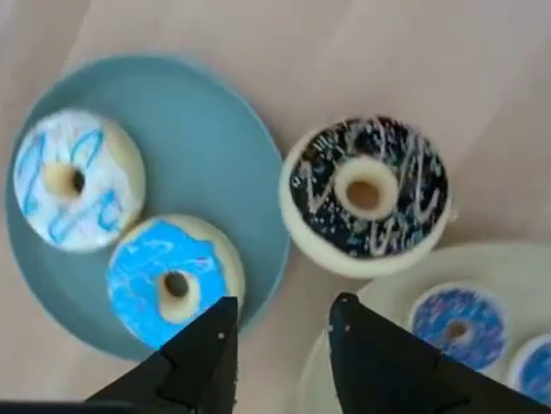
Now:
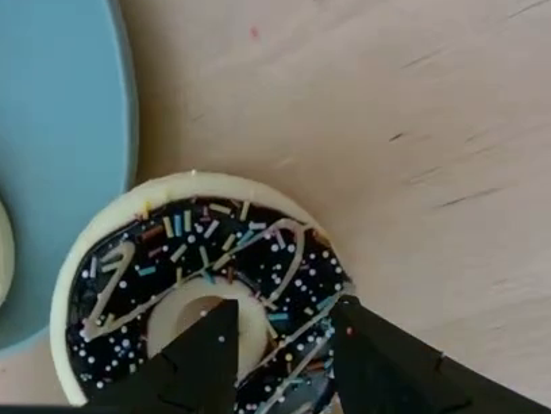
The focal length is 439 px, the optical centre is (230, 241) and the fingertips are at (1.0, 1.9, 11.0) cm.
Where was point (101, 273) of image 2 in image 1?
[302, 181]
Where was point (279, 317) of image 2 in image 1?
[391, 159]
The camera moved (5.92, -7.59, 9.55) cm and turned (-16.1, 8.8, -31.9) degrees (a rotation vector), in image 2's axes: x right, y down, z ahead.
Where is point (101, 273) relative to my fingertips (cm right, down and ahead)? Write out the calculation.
Match in image 1: (302, 181)
Lens distortion: small
Without the rotation = (302, 181) rotated by (16.1, -8.8, 31.9) degrees = (296, 88)
Parallax in x = 296 − 101 = 195 px
Pixels from centre = 296 − 230 = 66 px
Depth = (focal length × move right − pixels from centre × move ahead) ÷ parallax = (439 × 5.92 − 66 × 9.55) ÷ 195 = (2598.88 − 630.3) ÷ 195 = 1968.58 ÷ 195 = 10.1 cm
Right of the camera = (x − centre x) × depth ÷ focal length = (101 − 230) × 10.1 ÷ 439 = -3.0 cm
Down from the camera = (y − centre y) × depth ÷ focal length = (273 − 241) × 10.1 ÷ 439 = 0.7 cm
Offset = (right, down, depth) − fingertips = (-3.0, 0.7, 10.1) − (1.0, 1.9, 11.0) = (-4.0, -1.2, -0.9) cm
Between the fingers? maybe
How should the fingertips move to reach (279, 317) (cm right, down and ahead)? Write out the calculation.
Match in image 1: (391, 159)
Lens distortion: small
Without the rotation = (391, 159) rotated by (16.1, -8.8, 31.9) degrees = (381, 120)
Parallax in y = 120 − 317 = -197 px
Pixels from centre = 120 − 241 = -121 px
Depth = (focal length × move down − pixels from centre × move ahead) ÷ parallax = (439 × (-7.59) − (-121) × 9.55) ÷ (-197) = (-3332.01 − (-1155.55)) ÷ (-197) = -2176.46 ÷ (-197) = 11.0 cm
Right of the camera = (x − centre x) × depth ÷ focal length = (279 − 230) × 11.0 ÷ 439 = 1.2 cm
Down from the camera = (y − centre y) × depth ÷ focal length = (317 − 241) × 11.0 ÷ 439 = 1.9 cm
Offset = (right, down, depth) − fingertips = (1.2, 1.9, 11.0) − (1.0, 1.9, 11.0) = (0.2, 0.0, 0.0) cm
Between the fingers? yes
